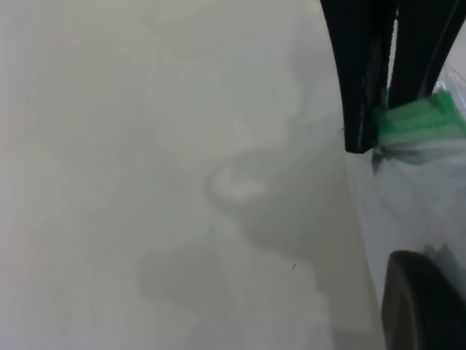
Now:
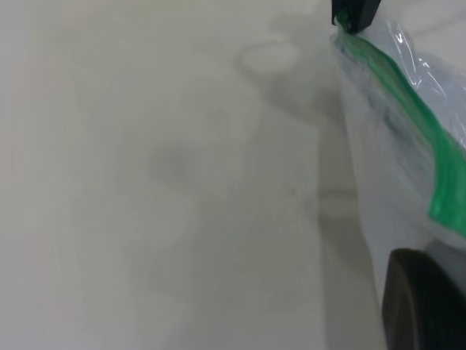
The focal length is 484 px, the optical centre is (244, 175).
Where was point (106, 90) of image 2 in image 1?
[91, 143]
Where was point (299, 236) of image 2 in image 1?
[295, 322]
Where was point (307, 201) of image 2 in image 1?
[304, 281]
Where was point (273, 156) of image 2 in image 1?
[268, 225]
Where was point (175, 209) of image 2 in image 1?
[158, 285]
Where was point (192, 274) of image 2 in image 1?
out of view
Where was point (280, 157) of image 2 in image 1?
[275, 226]
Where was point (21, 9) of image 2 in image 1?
[6, 50]
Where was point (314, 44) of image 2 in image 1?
[314, 98]
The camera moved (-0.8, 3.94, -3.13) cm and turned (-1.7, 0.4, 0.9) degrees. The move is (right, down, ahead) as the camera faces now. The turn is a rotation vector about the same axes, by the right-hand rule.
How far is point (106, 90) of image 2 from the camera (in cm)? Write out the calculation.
Match in image 1: (91, 143)
Lens distortion: small
Corrected for the turn = (91, 143) rotated by (1.7, -0.4, -0.9) degrees = (86, 131)
Parallax in y = 131 − 90 = 41 px
Pixels from centre = 131 − 175 = -44 px
Depth = (focal length × move down − pixels from centre × move ahead) ÷ parallax = (484 × 3.94 − (-44) × (-3.13)) ÷ 41 = (1906.96 − 137.72) ÷ 41 = 1769.24 ÷ 41 = 43.2 cm
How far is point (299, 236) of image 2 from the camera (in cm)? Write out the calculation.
Match in image 1: (295, 322)
Lens distortion: small
Corrected for the turn = (295, 322) rotated by (1.7, -0.4, -0.9) degrees = (293, 306)
Parallax in y = 306 − 236 = 70 px
Pixels from centre = 306 − 175 = 131 px
Depth = (focal length × move down − pixels from centre × move ahead) ÷ parallax = (484 × 3.94 − 131 × (-3.13)) ÷ 70 = (1906.96 − (-410.03)) ÷ 70 = 2316.99 ÷ 70 = 33.1 cm
